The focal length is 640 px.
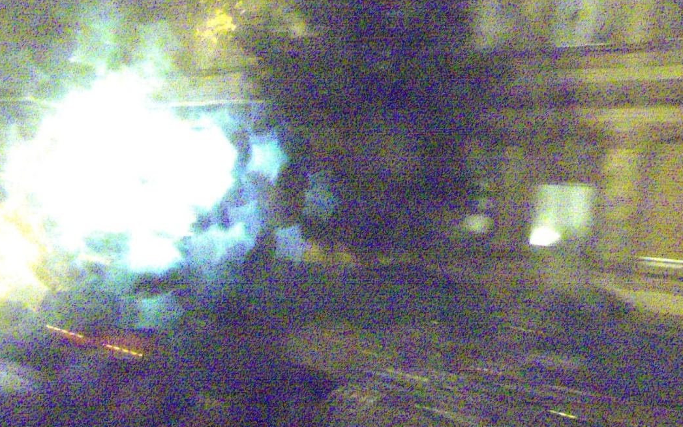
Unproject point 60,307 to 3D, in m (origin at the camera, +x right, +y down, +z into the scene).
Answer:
(-1.37, 0.45, 3.25)

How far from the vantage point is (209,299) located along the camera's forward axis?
4127 mm

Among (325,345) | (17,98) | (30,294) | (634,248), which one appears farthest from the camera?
(17,98)

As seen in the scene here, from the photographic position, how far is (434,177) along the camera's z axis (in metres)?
9.37

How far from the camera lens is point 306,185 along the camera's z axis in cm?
1006

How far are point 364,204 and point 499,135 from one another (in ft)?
11.3

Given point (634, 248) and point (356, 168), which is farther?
point (634, 248)

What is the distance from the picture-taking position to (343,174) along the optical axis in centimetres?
909

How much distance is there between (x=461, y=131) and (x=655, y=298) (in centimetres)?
419

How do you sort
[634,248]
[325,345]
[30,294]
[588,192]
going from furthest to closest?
[588,192] → [634,248] → [325,345] → [30,294]

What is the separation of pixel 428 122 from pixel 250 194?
461cm

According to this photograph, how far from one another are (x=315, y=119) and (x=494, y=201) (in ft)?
12.3

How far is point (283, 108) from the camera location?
991 centimetres

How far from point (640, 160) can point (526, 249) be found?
2.42 meters

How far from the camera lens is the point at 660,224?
10438mm

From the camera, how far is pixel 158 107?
17.6m

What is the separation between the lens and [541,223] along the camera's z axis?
464 inches

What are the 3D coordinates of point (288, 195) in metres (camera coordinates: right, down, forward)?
(-0.80, -0.26, 10.17)

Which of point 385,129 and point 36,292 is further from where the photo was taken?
point 385,129

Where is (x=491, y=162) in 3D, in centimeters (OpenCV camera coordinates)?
(277, -89, 1170)

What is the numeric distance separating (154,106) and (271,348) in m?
13.7

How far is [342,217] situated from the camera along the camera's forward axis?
9.83m

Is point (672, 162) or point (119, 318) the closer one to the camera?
point (119, 318)
